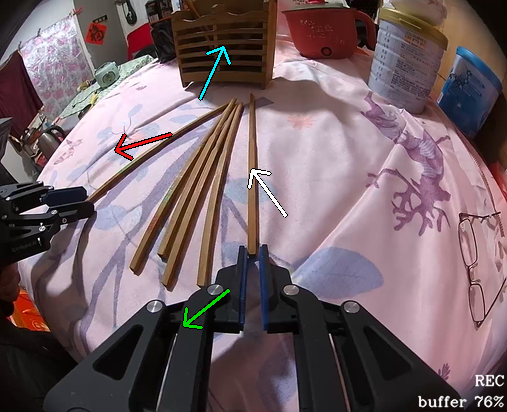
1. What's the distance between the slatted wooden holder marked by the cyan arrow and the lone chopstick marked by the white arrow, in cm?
19.7 centimeters.
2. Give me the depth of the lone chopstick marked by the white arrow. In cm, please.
16.6 centimeters.
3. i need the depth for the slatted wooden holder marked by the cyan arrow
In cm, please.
20.6 centimeters.
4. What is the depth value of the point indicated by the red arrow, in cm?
20.1 centimeters.
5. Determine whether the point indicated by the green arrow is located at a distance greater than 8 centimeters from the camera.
No.
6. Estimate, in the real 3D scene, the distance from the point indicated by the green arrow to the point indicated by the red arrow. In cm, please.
23.9 centimeters.
